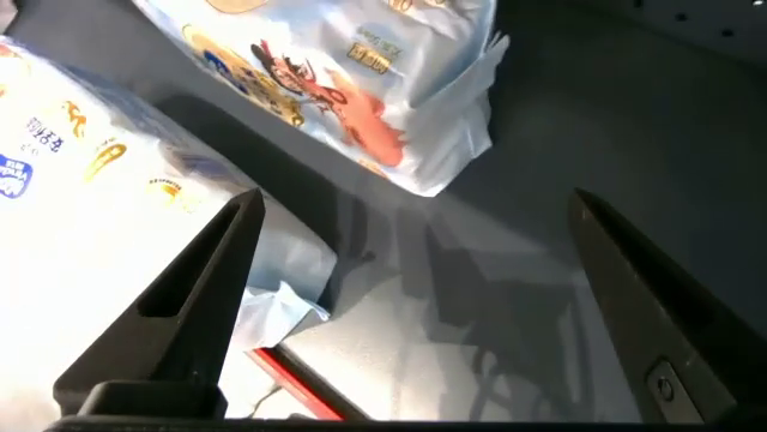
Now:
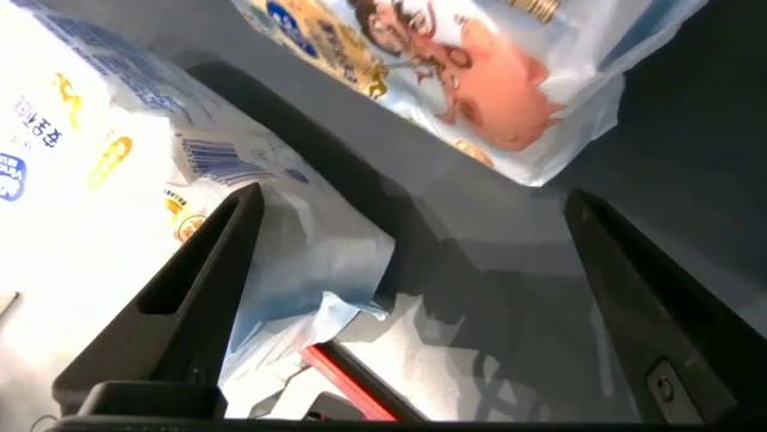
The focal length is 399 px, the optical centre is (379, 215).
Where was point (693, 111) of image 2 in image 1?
[544, 134]
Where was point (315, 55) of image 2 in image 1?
[247, 93]
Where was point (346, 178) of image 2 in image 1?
[283, 193]
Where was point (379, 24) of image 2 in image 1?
[279, 72]
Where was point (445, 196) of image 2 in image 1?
[360, 206]
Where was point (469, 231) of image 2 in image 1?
[378, 233]
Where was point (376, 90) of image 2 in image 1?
[297, 120]
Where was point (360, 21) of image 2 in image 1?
[266, 69]
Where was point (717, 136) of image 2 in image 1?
[561, 153]
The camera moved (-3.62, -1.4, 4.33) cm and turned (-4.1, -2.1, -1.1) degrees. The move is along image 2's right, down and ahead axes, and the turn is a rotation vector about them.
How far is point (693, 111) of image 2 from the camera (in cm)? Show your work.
Match in image 1: (544, 134)
Lens distortion: small
With the camera's turn undone = (544, 134) rotated by (4.1, 2.1, 1.1) degrees = (566, 106)
Parallax in x = 566 - 693 = -127 px
Pixels from centre = 566 - 379 = 187 px
Depth = (focal length * move right - pixels from centre * move ahead) / parallax = (399 * (-3.62) - 187 * 4.33) / (-127) = (-1444.38 - 809.71) / (-127) = -2254.09 / (-127) = 17.7 cm
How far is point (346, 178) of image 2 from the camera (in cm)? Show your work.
Match in image 1: (283, 193)
Lens distortion: small
With the camera's turn undone = (283, 193) rotated by (4.1, 2.1, 1.1) degrees = (298, 163)
Parallax in x = 298 - 346 = -48 px
Pixels from centre = 298 - 379 = -81 px
Depth = (focal length * move right - pixels from centre * move ahead) / parallax = (399 * (-3.62) - (-81) * 4.33) / (-48) = (-1444.38 - (-350.73)) / (-48) = -1093.65 / (-48) = 22.8 cm
